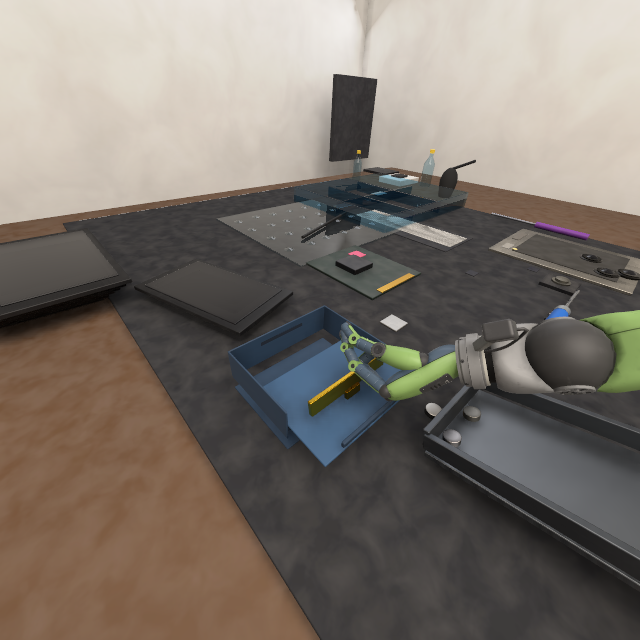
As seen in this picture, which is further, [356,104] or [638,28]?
[356,104]

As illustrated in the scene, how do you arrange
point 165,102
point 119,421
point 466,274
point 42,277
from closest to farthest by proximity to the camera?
point 119,421 < point 42,277 < point 466,274 < point 165,102

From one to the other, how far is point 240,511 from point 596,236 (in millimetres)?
1747

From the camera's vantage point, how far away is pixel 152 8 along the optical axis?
1581mm

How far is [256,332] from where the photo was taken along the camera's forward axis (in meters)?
0.67

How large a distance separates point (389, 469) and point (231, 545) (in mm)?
228

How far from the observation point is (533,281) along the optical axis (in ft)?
3.04

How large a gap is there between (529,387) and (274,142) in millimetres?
2623

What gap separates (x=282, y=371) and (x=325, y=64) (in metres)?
2.80

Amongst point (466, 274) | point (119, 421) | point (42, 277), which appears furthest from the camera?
point (466, 274)

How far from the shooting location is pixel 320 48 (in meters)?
2.28

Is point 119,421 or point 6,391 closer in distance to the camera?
point 119,421

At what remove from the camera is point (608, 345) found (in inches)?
11.07

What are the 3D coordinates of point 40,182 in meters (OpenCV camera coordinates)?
(-1.509, -0.742, 1.597)

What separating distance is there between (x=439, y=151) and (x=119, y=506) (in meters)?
2.85

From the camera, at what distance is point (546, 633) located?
301 millimetres

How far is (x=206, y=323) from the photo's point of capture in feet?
2.27

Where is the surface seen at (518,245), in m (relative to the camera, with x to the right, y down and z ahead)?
(0.766, -0.288, 1.142)

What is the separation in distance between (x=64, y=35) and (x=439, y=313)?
2.15m

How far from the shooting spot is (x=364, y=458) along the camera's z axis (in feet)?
1.45

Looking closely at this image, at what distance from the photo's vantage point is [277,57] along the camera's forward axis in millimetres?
2105

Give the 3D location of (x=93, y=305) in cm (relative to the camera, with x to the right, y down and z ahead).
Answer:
(-57.4, -3.7, 75.1)
